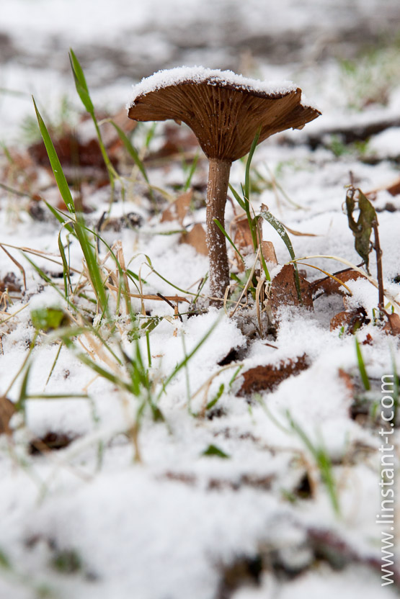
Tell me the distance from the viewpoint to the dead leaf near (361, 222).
I'd say 16.0 centimeters.
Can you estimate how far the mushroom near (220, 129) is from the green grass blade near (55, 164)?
Best guess: 5.7 centimeters.
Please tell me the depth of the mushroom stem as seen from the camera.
Estimated at 19.5 centimeters.
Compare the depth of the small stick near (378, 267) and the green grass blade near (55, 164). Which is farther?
The green grass blade is further.
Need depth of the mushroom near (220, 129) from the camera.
Maybe 17.9 centimeters.
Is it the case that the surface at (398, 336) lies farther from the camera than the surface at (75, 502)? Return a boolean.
True
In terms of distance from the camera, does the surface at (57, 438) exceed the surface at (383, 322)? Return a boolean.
False
